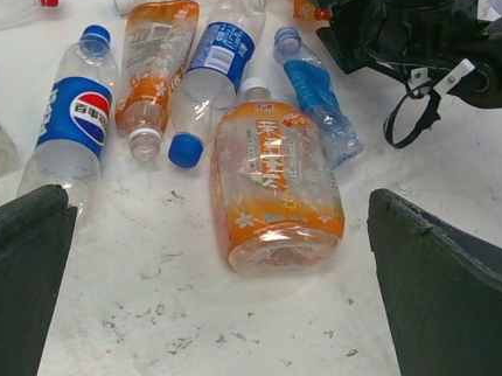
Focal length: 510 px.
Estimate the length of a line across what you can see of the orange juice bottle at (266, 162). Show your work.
Actual size ≈ 19.9 cm
Opposite edges: (247, 79), (291, 270)
Size in the image = √((291 - 247)² + (270 - 79)²) = 196 px
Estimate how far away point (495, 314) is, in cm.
7.4
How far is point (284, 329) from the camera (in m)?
0.428
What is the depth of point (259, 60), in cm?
60.3
